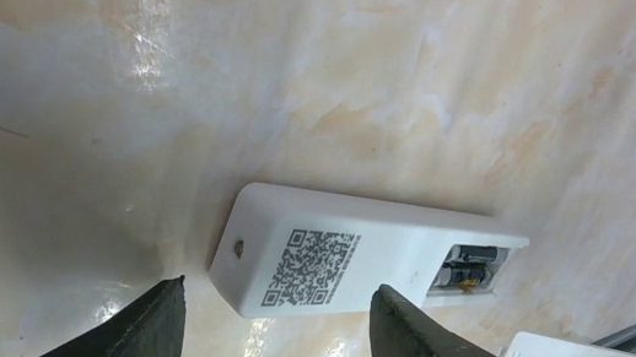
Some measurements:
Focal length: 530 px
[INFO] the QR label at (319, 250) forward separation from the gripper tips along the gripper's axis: 0.013 m
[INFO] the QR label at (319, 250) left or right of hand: right
